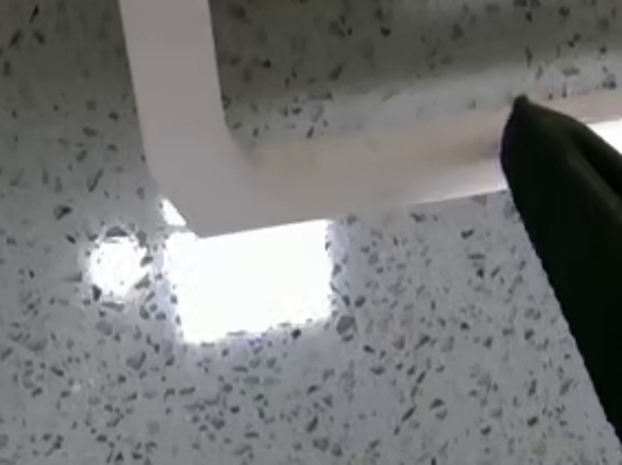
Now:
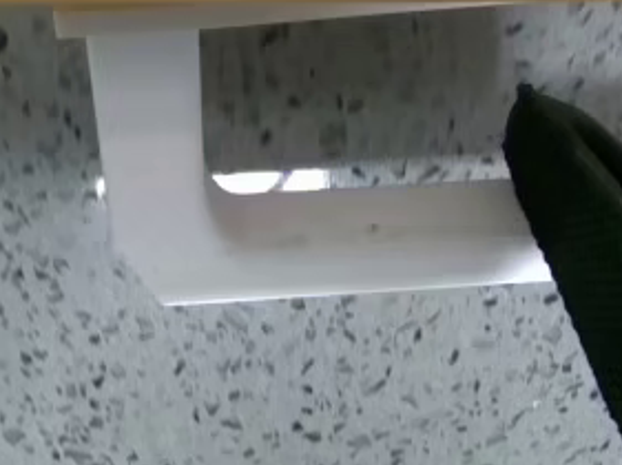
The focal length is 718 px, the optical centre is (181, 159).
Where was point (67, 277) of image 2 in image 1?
[156, 460]
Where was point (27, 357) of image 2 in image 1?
out of view
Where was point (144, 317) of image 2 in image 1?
out of view
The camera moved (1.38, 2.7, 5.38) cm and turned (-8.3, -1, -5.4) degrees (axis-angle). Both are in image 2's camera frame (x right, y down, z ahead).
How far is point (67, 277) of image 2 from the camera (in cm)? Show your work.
Match in image 1: (156, 460)
Lens distortion: small
Corrected for the turn = (156, 460) rotated by (8.3, 1, 5.4) degrees = (147, 341)
Disparity in x = 147 - 67 = 80 px
Pixels from centre = 147 - 181 = -34 px
Depth = (focal length * move right - pixels from centre * move ahead) / disparity = (718 * 1.38 - (-34) * 5.38) / 80 = (990.84 - (-182.92)) / 80 = 1173.76 / 80 = 14.7 cm
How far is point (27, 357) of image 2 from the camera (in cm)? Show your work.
Match in image 1: out of view, so can't triangulate
Depth ~ 15.4 cm
